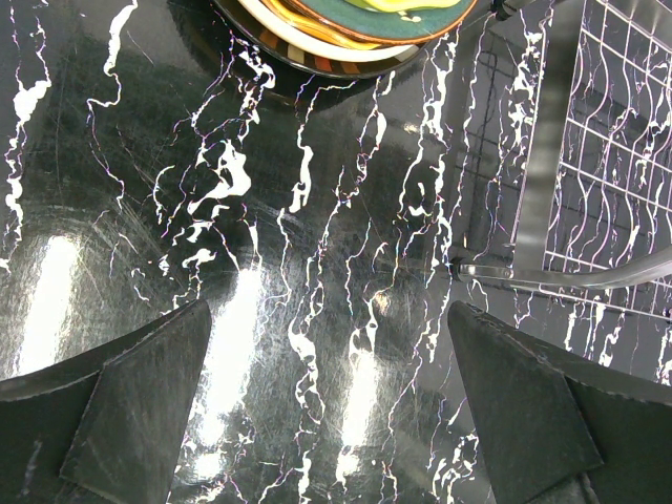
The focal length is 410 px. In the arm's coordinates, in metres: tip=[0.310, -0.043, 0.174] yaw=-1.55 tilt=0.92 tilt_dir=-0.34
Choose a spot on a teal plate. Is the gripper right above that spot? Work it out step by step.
Teal plate: pixel (414, 26)
Where the gripper would land: (238, 276)
Error right in the picture: about 0.090 m
Error up in the picture: about 0.161 m
Picture right, in the arm's axes = (cos(yaw), sin(yaw)) = (cos(-1.55), sin(-1.55)) = (0.021, -1.000)
Picture up, in the arm's axes = (-sin(yaw), cos(yaw)) = (1.000, 0.021)
Move = error right * picture right + error up * picture up = 0.090 * (0.021, -1.000) + 0.161 * (1.000, 0.021) = (0.163, -0.087) m
Target = tip + move = (0.310, -0.043) + (0.163, -0.087) = (0.473, -0.130) m
Length of the move = sqrt(0.163^2 + (-0.087)^2) = 0.185 m
Lined up (within 0.02 m)? 0.185 >= 0.02, so no
